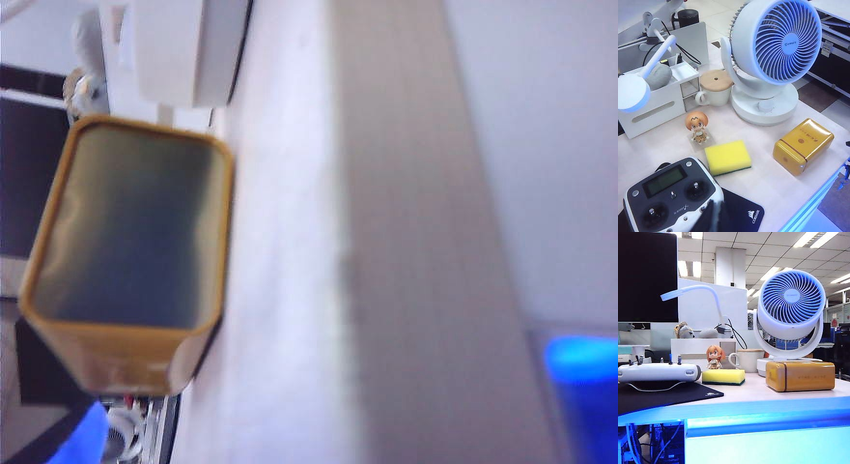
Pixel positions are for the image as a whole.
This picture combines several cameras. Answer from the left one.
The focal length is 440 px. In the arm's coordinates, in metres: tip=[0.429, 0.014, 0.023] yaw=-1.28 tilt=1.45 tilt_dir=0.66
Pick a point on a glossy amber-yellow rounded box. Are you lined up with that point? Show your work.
Glossy amber-yellow rounded box: at (126, 261)
Going straight down, the gripper lands at: (273, 401)
Offset right in the image: about -0.042 m
Offset up in the image: about 0.051 m
Image right, in the arm's axes = (cos(yaw), sin(yaw)) = (cos(-1.28), sin(-1.28)) = (0.287, -0.958)
Image up, in the arm's axes = (-sin(yaw), cos(yaw)) = (0.958, 0.287)
Move = offset right * image right + offset up * image up = -0.042 * (0.287, -0.958) + 0.051 * (0.958, 0.287) = (0.037, 0.055) m
Target = tip + move = (0.429, 0.014) + (0.037, 0.055) = (0.466, 0.069) m
Length of the move = sqrt(0.037^2 + 0.055^2) = 0.066 m
Lined up (within 0.02 m)? 0.066 >= 0.02, so no
